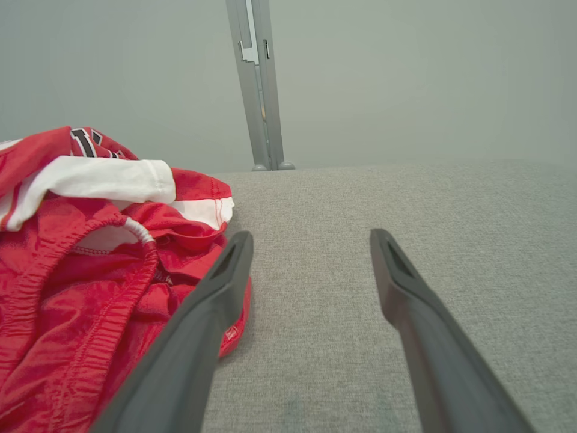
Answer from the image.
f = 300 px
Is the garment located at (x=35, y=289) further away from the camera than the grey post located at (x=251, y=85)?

no

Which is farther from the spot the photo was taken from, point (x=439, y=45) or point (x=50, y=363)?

point (x=439, y=45)

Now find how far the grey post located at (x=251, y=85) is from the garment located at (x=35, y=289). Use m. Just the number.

0.570

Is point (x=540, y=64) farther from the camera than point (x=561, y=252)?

yes

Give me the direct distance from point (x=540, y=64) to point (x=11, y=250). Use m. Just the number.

0.870

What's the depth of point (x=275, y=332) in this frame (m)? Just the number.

0.192

